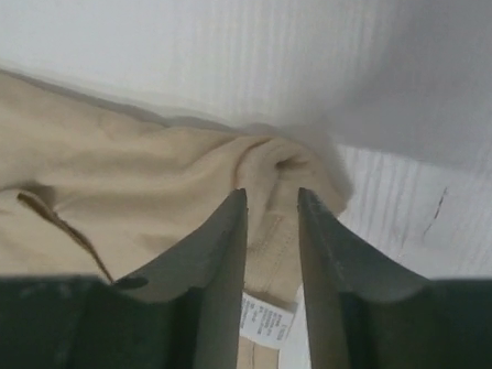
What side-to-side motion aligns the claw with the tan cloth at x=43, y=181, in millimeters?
It's 136 mm left.

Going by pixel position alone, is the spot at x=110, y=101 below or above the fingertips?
The spot at x=110, y=101 appears above the fingertips in the 2D image.

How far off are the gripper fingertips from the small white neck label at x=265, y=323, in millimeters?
Roughly 100 mm.

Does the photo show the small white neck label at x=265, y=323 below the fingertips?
Yes.

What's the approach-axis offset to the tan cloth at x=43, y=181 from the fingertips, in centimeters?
About 6.4 cm.

